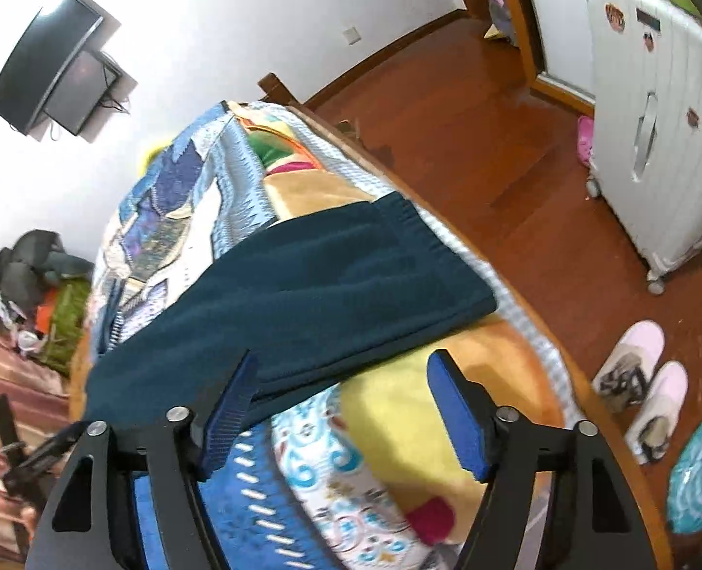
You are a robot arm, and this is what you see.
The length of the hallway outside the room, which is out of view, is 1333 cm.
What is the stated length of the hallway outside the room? 1333 cm.
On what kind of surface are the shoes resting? The shoes are resting on a reddish-brown wooden floor.
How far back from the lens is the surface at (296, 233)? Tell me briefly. The depth of the surface at (296, 233) is 24.6 cm.
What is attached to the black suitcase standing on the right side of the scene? The suitcase is white; it has small stickers.
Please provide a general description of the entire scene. A folded dark teal garment lies on a surface covered with colorful patterned fabric, with two black gripper fingers bearing blue pads in the foreground. To the right, a white suitcase and a pair of light-colored shoes rest on a reddish-brown floor. A dark screen is mounted on the white wall at the upper left.
